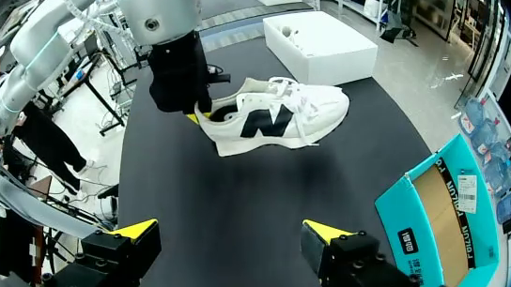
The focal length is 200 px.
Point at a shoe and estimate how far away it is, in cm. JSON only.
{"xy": [285, 113], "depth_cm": 32.2}
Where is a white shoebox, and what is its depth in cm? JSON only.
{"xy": [331, 59], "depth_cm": 49.1}
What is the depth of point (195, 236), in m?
0.434
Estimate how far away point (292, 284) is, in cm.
33.0
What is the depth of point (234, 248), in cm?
40.3
